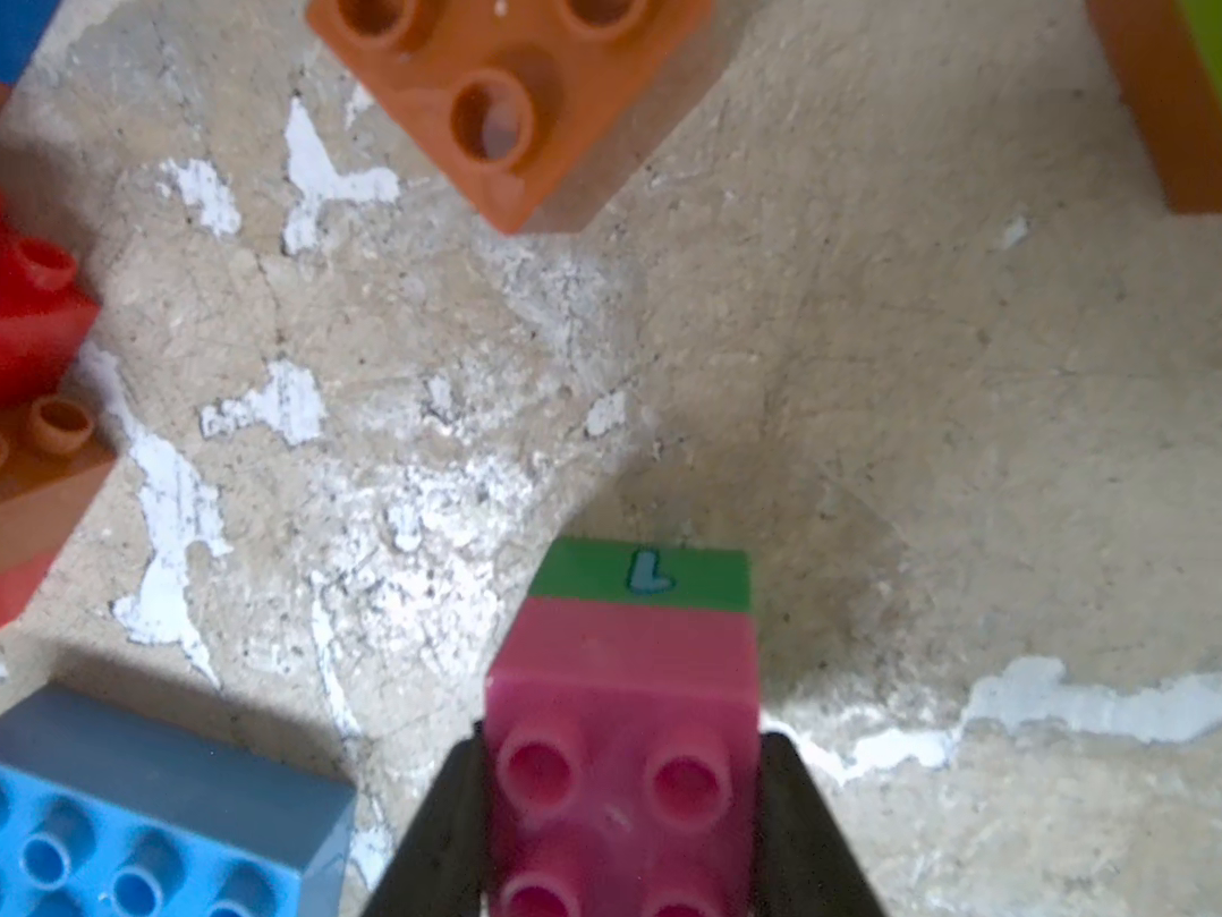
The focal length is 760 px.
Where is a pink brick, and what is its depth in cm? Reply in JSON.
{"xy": [619, 692], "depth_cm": 8.7}
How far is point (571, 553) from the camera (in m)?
0.118
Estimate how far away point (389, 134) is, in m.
0.121
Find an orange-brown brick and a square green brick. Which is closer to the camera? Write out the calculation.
Orange-brown brick: pixel (514, 11), depth ≈ 7.7 cm
Square green brick: pixel (619, 572), depth ≈ 11.3 cm
Compare the depths: 7.7 < 11.3
Answer: orange-brown brick
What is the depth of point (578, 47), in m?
0.077
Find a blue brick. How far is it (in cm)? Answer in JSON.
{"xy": [143, 856], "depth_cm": 12.0}
